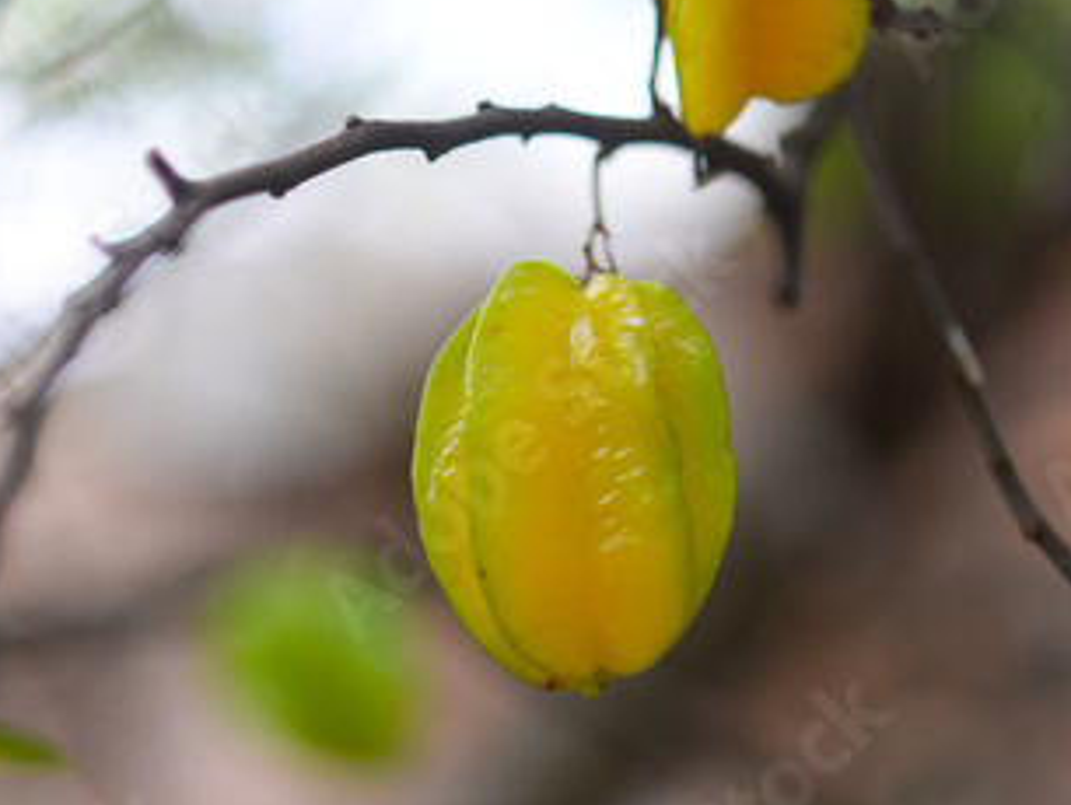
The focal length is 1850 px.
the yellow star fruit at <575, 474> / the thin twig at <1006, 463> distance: 0.093 m
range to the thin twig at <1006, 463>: 0.396 m
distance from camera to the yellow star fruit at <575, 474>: 0.386 m
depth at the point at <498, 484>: 0.387 m
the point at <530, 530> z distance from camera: 0.386 m
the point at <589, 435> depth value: 0.388 m
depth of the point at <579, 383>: 0.388 m
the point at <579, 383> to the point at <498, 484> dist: 0.027 m
